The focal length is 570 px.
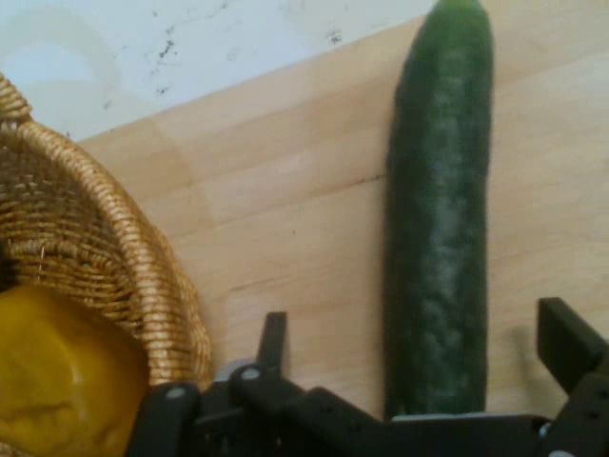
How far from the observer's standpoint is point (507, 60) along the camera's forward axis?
244 millimetres

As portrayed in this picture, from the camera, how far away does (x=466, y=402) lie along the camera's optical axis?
177 millimetres

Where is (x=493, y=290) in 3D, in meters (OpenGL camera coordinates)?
(0.071, -0.024, -0.220)

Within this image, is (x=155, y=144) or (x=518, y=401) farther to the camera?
(x=155, y=144)

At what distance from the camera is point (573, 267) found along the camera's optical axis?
21.4cm

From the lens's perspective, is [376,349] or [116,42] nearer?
[376,349]

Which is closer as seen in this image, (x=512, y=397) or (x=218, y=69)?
(x=512, y=397)

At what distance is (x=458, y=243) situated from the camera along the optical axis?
19.0 centimetres

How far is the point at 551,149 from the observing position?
0.228 m

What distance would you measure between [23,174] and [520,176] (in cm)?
20.7

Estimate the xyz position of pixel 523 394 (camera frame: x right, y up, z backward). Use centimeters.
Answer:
(7.8, -6.0, -20.7)

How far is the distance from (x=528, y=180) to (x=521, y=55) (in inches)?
2.18

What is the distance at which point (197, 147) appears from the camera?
0.280 meters

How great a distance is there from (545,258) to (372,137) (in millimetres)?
86

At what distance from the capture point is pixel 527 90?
238 mm

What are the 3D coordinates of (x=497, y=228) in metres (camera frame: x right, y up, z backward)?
(0.075, 0.000, -0.226)

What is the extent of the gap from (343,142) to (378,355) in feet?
0.309

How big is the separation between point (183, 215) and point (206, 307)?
0.048m

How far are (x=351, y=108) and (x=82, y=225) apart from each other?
0.430 feet

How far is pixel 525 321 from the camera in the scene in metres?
0.213

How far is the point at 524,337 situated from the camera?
21.2 centimetres
